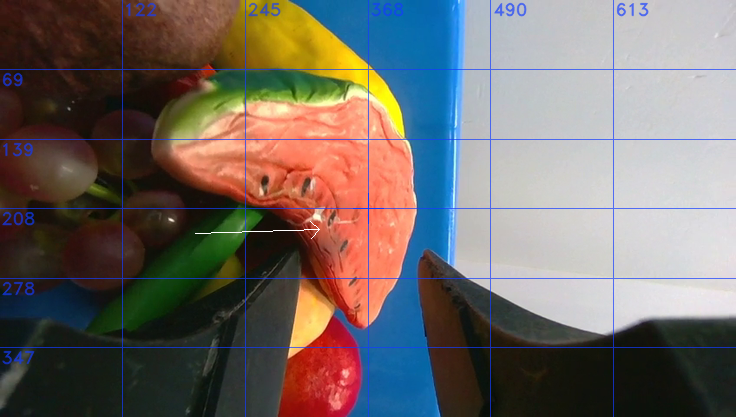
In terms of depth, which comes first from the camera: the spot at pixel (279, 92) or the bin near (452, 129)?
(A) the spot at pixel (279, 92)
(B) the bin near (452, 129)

A

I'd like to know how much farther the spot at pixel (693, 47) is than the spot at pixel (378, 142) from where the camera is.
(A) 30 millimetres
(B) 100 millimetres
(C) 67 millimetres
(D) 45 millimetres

B

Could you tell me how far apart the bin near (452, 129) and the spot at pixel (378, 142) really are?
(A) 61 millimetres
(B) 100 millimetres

B

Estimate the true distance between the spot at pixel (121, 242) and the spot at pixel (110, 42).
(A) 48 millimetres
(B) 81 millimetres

A

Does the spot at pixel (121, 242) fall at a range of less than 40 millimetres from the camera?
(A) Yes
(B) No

B

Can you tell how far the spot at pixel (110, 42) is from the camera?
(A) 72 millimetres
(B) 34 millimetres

A

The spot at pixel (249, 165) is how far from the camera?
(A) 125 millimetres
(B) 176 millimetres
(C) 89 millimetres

C

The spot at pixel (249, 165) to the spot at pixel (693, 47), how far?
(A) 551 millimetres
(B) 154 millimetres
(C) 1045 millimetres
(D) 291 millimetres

D

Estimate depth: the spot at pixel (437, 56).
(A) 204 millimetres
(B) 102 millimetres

A

